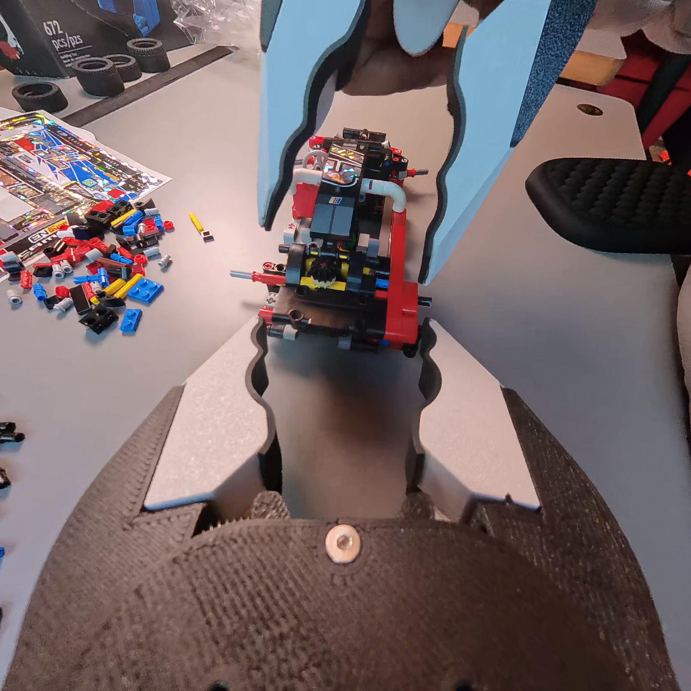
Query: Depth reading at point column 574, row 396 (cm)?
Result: Roughly 18.4 centimetres.
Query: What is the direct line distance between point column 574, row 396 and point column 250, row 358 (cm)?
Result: Roughly 19.8 centimetres.
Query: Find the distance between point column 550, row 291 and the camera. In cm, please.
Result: Roughly 22.9 centimetres.
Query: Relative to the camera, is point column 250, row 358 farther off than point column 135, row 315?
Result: No.
